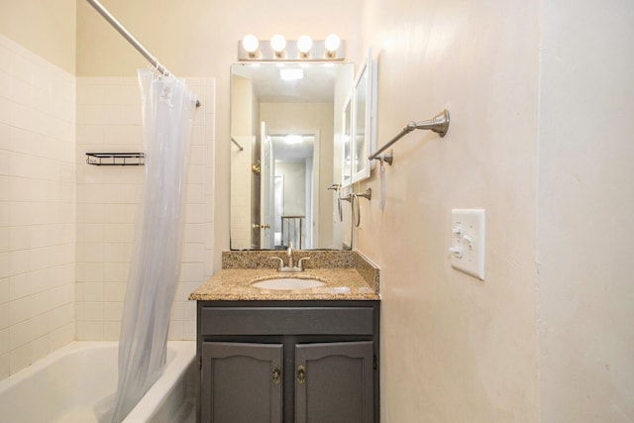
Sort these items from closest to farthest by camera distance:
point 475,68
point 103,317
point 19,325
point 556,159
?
1. point 556,159
2. point 475,68
3. point 19,325
4. point 103,317

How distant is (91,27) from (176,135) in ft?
3.12

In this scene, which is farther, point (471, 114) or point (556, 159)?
point (471, 114)

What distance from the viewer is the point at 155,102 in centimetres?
145

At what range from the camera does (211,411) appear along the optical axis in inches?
50.4

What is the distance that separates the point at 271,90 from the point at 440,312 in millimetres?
1601

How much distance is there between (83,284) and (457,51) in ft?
7.09

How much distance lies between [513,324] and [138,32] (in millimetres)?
2266

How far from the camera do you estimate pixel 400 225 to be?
1.00 meters

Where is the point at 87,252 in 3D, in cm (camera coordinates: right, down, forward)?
(-135, 24, 176)

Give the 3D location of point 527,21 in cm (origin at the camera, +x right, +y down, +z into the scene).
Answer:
(30, -27, 43)

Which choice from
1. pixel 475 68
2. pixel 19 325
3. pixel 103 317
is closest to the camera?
pixel 475 68

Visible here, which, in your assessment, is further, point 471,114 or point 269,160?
point 269,160

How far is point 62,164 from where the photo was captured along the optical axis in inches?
65.2

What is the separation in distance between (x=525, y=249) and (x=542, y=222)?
0.05m

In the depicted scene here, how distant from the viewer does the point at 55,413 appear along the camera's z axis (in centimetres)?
148

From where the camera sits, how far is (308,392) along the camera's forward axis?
4.23ft

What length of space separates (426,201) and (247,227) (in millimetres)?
1259

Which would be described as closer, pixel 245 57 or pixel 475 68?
pixel 475 68

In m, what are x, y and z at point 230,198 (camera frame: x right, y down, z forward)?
(-0.53, -0.08, 1.82)

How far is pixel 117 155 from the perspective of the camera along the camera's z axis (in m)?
1.73

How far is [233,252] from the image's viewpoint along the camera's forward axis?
180cm

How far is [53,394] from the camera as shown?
150 cm
